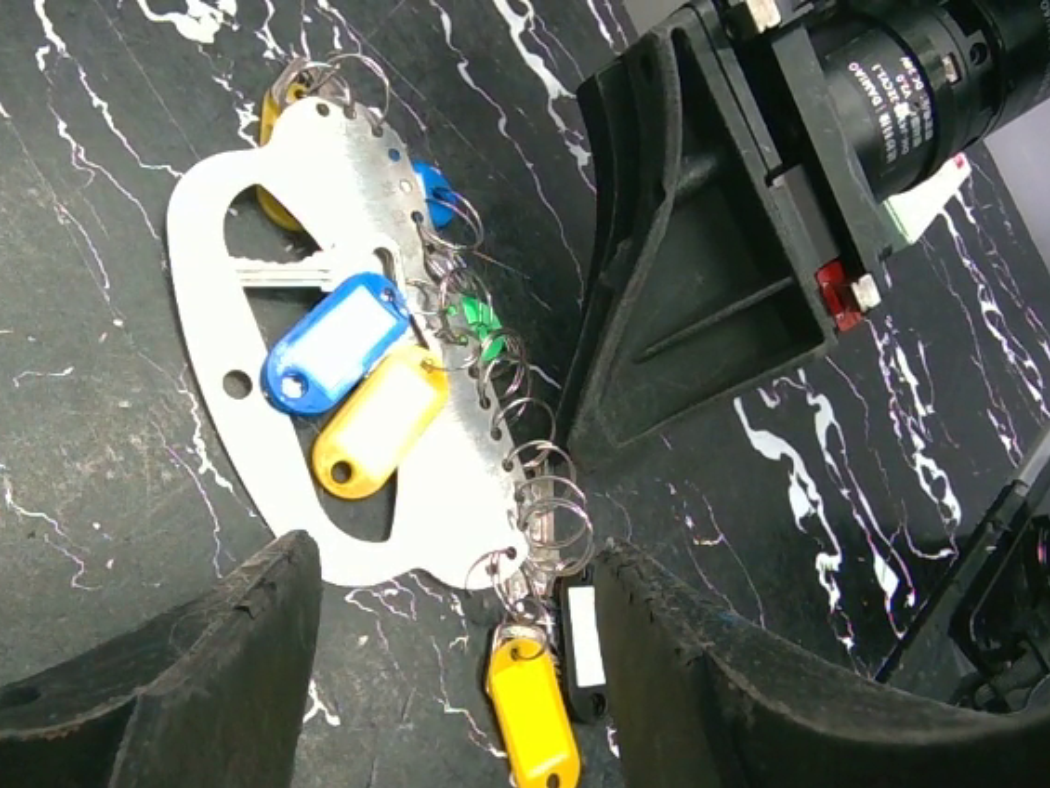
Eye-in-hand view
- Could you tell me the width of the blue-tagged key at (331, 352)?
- 2.2 cm
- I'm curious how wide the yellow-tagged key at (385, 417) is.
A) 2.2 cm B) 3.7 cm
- A) 2.2 cm
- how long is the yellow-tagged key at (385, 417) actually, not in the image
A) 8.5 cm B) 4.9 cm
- B) 4.9 cm
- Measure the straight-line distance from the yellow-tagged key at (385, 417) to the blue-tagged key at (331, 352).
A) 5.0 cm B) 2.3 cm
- B) 2.3 cm
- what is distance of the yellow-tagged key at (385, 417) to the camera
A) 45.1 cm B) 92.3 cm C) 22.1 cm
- C) 22.1 cm
